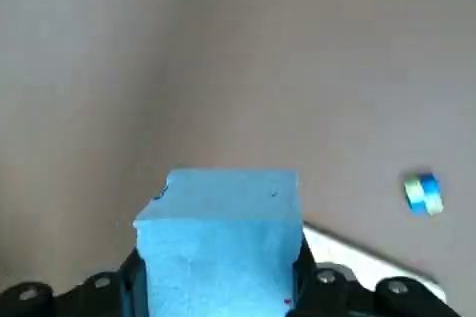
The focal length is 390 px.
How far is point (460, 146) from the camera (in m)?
0.508
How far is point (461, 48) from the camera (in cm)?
47.2
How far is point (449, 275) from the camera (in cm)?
56.6
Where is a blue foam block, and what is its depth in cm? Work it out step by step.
Location: (220, 237)
Edges: (140, 255), (297, 255)
Size in the image = 297 − 140 = 157 px
Real size ≈ 5.0 cm
Depth = focal length × real size ÷ size in the image = 390 × 5.0 ÷ 157 = 12.4 cm
